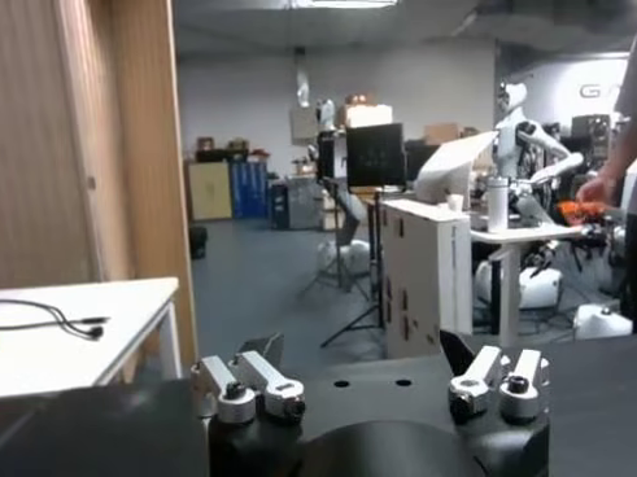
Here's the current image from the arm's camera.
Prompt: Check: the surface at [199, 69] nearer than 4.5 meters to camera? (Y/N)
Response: N

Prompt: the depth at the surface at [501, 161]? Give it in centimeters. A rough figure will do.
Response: 283 centimeters.

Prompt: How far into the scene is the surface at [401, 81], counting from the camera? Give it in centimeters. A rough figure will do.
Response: Around 688 centimeters.

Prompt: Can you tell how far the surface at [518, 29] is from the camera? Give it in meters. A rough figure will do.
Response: Maybe 6.62 meters.

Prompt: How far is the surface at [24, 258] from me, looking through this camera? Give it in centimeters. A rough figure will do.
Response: 184 centimeters, roughly.

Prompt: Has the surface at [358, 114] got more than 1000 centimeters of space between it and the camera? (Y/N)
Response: N

